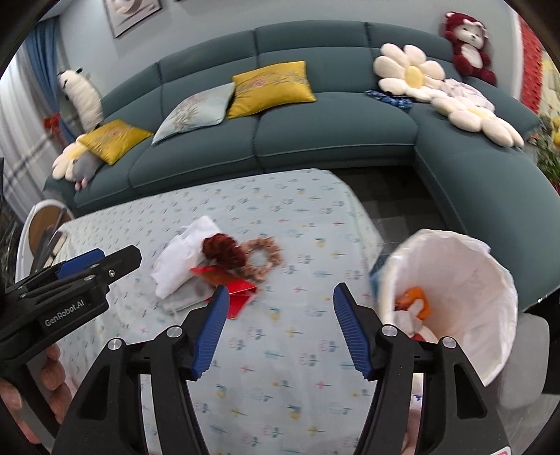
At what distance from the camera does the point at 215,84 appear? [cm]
106.7 centimeters
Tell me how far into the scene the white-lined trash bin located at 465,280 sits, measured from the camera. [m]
0.289 meters
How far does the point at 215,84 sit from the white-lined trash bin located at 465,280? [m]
1.487 meters
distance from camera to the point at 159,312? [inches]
12.2 inches
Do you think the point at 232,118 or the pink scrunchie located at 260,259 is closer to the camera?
The pink scrunchie located at 260,259
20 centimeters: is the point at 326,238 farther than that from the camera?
Yes
